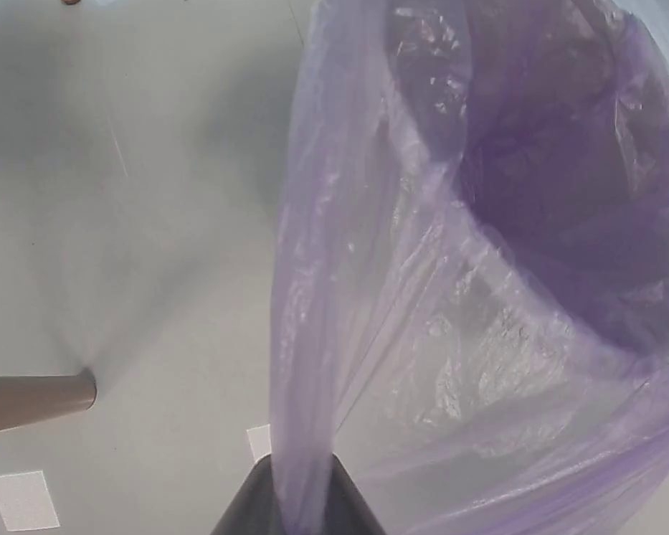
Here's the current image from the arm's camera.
The picture puts the spot at pixel [77, 457] at a depth of 9 in.
Of the spot at pixel [177, 75] and the spot at pixel [122, 437], the one with the larger depth is the spot at pixel [177, 75].
A straight line from the spot at pixel [1, 66] to the spot at pixel [176, 365] would be 15 in long.
